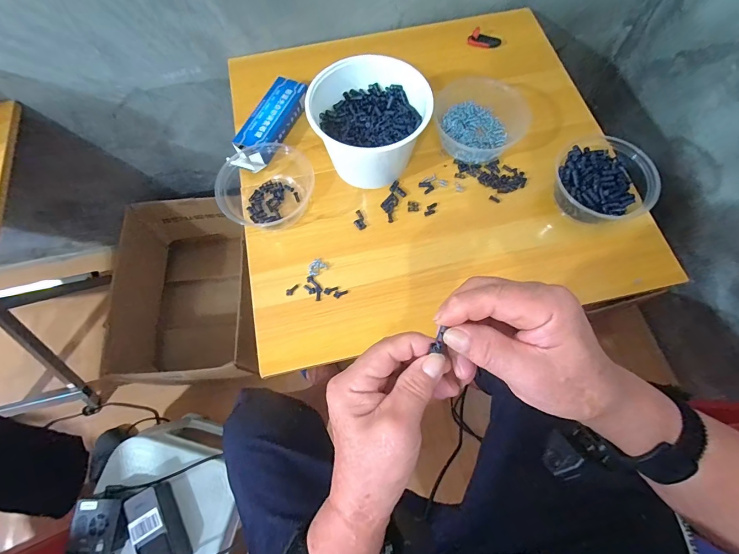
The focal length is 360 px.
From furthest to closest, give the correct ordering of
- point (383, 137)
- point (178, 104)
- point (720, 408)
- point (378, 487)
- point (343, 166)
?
point (720, 408), point (178, 104), point (343, 166), point (383, 137), point (378, 487)

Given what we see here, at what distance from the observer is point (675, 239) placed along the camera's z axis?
32.25 inches

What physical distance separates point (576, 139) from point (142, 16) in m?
0.72

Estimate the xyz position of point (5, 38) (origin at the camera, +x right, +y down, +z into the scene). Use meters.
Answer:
(-0.565, -0.370, 0.552)

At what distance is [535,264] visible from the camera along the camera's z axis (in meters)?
0.49

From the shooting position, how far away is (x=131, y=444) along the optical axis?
2.188 ft

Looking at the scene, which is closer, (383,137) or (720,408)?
(383,137)

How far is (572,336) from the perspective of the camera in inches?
8.32

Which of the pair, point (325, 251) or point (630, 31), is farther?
point (630, 31)

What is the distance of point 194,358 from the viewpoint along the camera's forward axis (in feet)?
3.26

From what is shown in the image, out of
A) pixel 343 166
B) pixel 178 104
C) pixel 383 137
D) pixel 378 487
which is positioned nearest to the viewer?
pixel 378 487

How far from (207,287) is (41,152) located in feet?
1.55

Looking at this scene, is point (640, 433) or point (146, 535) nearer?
point (640, 433)

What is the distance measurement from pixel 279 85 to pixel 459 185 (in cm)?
33.9

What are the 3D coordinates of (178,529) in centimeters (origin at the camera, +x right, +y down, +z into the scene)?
(-32.9, 43.5, 61.3)

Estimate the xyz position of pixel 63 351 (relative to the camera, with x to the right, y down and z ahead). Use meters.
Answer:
(-0.836, 0.202, 0.972)

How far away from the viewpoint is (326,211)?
54.3 centimetres

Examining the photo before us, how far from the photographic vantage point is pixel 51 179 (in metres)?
0.88

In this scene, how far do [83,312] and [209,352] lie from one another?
0.39 m

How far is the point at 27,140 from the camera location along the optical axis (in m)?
0.76

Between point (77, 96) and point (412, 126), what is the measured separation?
2.078ft

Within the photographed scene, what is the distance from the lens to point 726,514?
0.26 m

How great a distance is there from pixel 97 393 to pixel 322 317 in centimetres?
81.5
